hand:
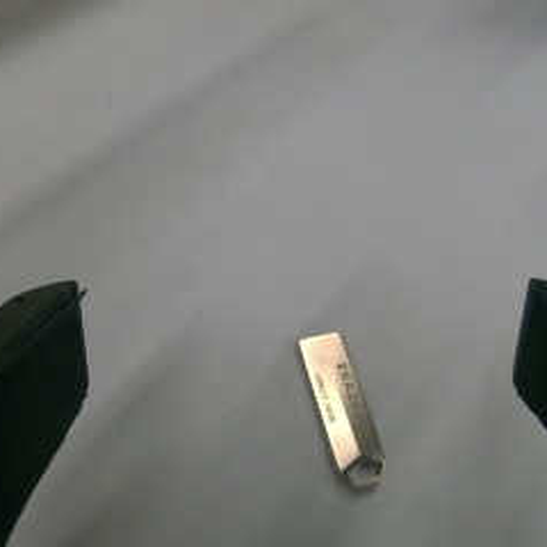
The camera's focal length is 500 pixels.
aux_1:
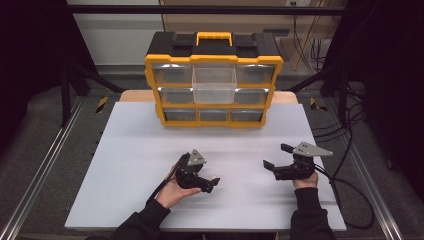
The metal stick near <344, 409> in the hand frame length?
Roughly 3.8 centimetres.
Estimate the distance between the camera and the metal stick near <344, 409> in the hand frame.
12.4 centimetres from the camera.
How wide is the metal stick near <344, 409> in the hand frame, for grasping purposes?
I'd put it at 1.2 centimetres.
